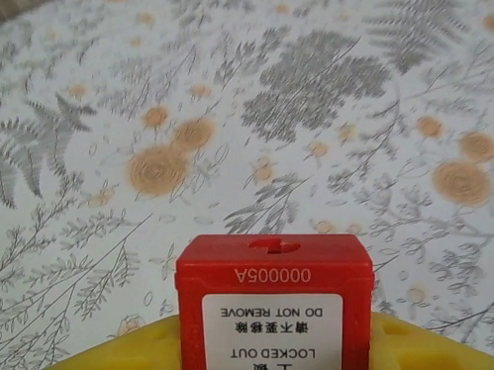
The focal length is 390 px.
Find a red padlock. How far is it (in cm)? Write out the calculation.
Position in the image: (275, 308)
Edge pixels: (181, 332), (369, 332)
Size in the image = 369 - 181 = 188 px
True size: about 3.7 cm
Distance from the camera = focal length * true size / size in the image = 390 * 3.7 / 188 = 7.7 cm
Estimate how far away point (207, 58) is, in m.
0.358
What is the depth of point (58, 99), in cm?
33.0
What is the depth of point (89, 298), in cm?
23.1
